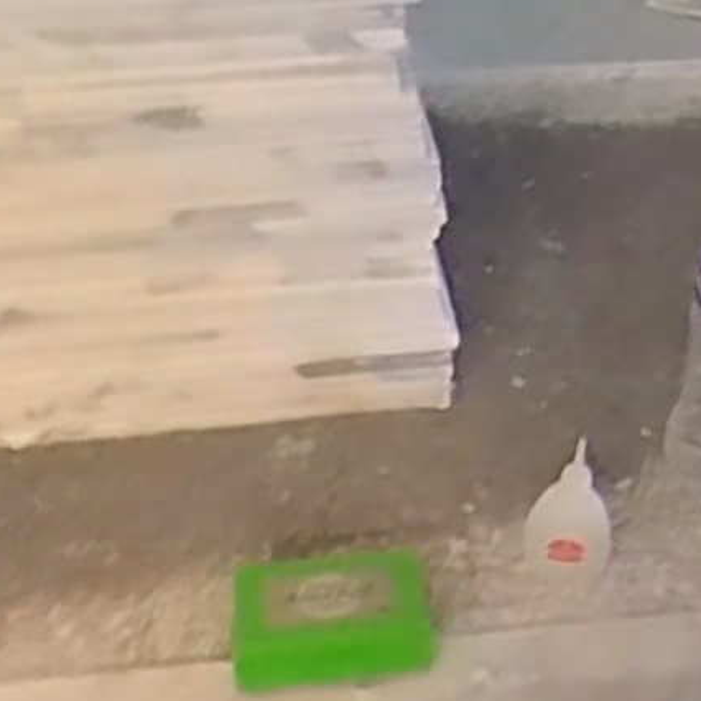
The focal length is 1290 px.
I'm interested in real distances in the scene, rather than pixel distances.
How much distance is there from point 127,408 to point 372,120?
0.237 m

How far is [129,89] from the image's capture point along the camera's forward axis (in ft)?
2.089

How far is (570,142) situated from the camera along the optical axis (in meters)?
1.003

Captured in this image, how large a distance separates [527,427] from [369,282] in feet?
0.471

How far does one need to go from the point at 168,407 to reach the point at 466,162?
1.167 ft

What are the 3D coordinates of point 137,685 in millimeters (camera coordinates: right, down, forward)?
(-101, 160, 626)

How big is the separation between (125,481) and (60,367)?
0.254 ft

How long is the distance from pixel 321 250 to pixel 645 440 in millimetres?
231

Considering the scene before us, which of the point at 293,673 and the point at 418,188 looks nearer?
the point at 293,673

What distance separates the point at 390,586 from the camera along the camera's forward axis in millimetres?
630

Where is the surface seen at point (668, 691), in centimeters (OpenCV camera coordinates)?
(15.4, 16.5, 61.7)

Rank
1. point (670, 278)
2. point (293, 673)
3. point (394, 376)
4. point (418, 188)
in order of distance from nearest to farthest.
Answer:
point (293, 673), point (418, 188), point (394, 376), point (670, 278)

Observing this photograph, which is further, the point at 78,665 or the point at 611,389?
the point at 611,389

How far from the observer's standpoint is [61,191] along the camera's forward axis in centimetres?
66.9

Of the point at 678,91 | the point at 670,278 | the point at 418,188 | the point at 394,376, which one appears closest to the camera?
the point at 418,188

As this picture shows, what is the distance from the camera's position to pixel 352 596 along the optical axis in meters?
0.627

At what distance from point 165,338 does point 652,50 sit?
22.31 inches

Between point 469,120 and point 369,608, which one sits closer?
point 369,608

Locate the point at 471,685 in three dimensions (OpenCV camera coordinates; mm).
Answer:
(59, 163, 626)

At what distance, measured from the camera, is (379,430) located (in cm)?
77.4

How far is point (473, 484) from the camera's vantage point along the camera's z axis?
749mm

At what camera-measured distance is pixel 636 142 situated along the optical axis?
0.999 metres

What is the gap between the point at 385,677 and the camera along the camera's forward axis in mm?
618
